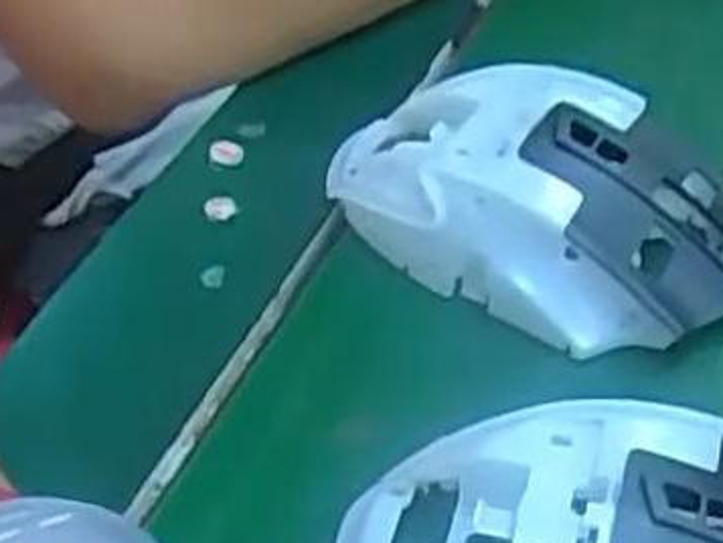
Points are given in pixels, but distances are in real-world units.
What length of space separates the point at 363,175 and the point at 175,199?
0.179 feet

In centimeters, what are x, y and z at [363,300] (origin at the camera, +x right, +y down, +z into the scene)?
(0.1, 0.8, 35.6)

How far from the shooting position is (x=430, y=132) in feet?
1.18

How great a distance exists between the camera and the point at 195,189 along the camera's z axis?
15.18 inches

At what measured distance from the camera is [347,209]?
36.6cm

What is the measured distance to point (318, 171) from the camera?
382mm

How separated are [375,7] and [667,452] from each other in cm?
20.4

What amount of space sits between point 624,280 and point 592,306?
0.034 feet

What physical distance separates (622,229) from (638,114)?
1.51 inches

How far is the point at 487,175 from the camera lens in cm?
33.6

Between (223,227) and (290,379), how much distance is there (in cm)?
5.3

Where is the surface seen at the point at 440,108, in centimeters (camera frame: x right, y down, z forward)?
(2.2, -4.4, 36.3)

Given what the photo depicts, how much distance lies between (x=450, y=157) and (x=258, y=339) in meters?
0.07

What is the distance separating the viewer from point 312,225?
373 mm

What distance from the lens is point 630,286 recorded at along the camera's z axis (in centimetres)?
32.8

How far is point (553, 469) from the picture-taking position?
27.2 centimetres

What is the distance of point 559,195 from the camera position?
0.33m

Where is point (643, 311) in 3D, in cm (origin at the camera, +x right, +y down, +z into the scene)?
(7.1, 1.0, 32.9)
